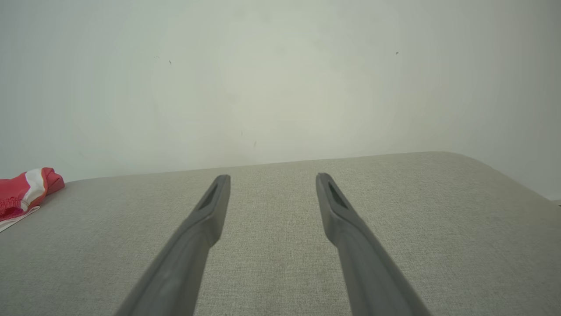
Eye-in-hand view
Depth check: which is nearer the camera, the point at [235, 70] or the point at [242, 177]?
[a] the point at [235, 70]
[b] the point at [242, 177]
b

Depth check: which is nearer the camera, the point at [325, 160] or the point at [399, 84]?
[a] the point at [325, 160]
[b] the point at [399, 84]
a

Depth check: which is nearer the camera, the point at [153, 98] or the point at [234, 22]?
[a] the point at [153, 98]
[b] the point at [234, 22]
b

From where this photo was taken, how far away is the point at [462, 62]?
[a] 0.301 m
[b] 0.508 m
b

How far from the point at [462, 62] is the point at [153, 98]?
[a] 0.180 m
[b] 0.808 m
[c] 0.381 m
b

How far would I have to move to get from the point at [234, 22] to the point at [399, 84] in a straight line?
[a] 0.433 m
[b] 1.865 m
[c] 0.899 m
a

